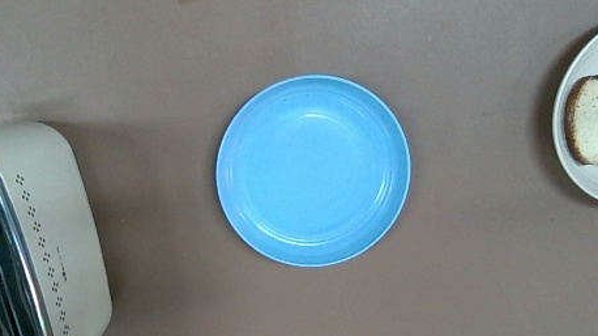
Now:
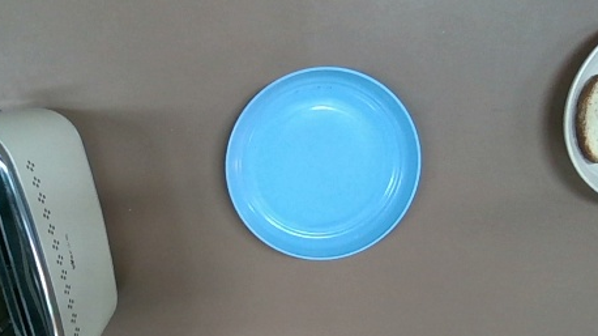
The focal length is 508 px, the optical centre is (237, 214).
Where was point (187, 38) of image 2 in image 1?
[175, 50]
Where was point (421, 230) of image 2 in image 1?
[413, 235]
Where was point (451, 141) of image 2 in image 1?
[440, 146]
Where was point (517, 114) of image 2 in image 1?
[506, 118]
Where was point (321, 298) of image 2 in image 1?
[316, 305]
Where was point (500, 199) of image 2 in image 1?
[492, 202]
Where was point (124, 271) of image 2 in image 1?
[119, 281]
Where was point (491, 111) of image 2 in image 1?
[480, 115]
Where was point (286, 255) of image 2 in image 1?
[279, 263]
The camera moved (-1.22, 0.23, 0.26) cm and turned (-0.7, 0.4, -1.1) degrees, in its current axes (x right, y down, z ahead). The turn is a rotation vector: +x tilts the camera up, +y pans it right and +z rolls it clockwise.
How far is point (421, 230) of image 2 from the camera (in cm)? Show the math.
Same point in image 1: (413, 235)
Lens distortion: small
With the camera's turn undone = (413, 235) rotated by (0.7, -0.4, 1.1) degrees = (409, 232)
Parallax in x = 409 - 421 = -12 px
Pixels from centre = 409 - 237 = 172 px
Depth = (focal length * move right - pixels from centre * move ahead) / parallax = (508 * (-1.22) - 172 * 0.26) / (-12) = (-619.76 - 44.72) / (-12) = -664.48 / (-12) = 55.4 cm
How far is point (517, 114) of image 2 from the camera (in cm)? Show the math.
Same point in image 1: (506, 118)
Lens distortion: small
With the camera's turn undone = (506, 118) rotated by (0.7, -0.4, 1.1) degrees = (504, 117)
Parallax in x = 504 - 517 = -13 px
Pixels from centre = 504 - 237 = 267 px
Depth = (focal length * move right - pixels from centre * move ahead) / parallax = (508 * (-1.22) - 267 * 0.26) / (-13) = (-619.76 - 69.42) / (-13) = -689.18 / (-13) = 53.0 cm
